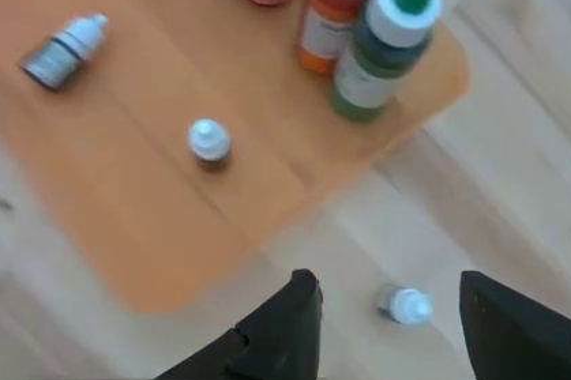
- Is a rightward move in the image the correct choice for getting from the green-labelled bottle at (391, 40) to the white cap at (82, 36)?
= no
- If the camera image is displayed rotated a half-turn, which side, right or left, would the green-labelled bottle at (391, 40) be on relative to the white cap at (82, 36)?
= left
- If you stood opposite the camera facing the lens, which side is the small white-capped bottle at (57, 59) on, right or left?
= right
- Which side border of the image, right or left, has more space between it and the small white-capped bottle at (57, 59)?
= right
